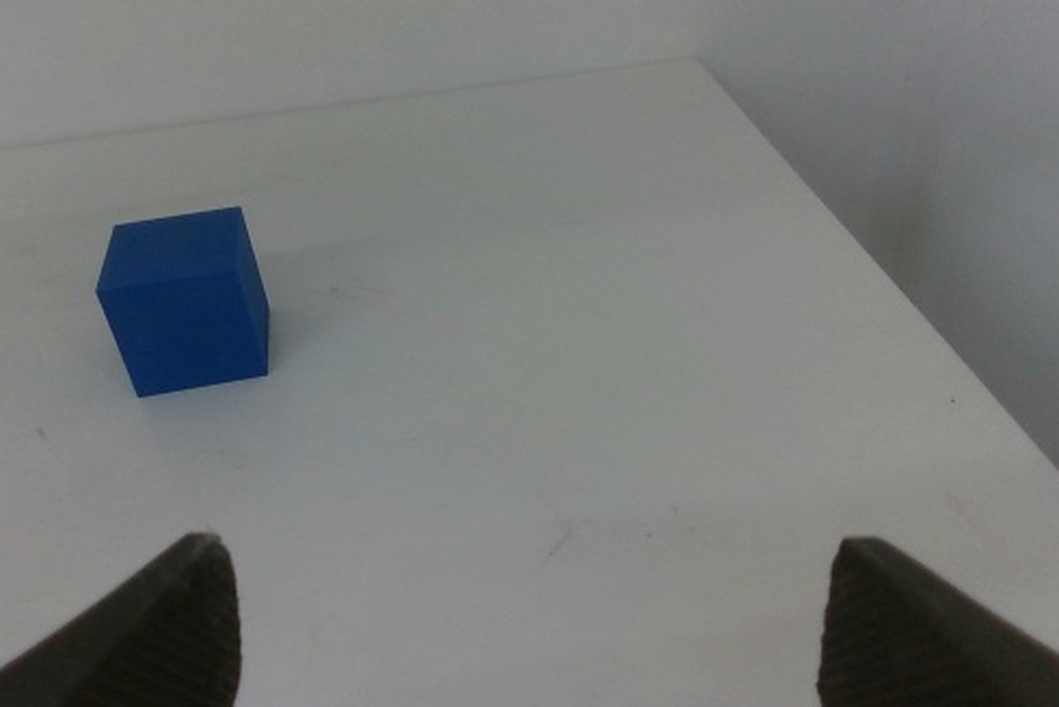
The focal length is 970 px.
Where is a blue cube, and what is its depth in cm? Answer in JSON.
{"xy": [184, 303], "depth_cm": 36.3}
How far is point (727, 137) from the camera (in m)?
0.533
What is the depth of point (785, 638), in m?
0.269
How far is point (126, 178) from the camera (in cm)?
56.2
